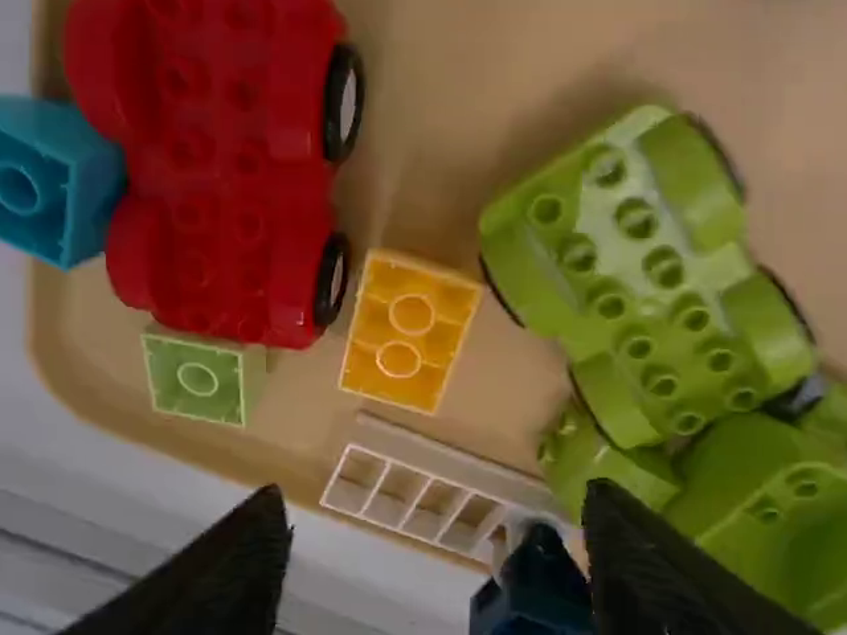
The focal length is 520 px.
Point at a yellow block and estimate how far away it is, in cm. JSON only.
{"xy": [408, 319], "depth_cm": 14.5}
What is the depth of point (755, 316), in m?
0.131
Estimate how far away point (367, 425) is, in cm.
19.1
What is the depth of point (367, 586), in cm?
25.9
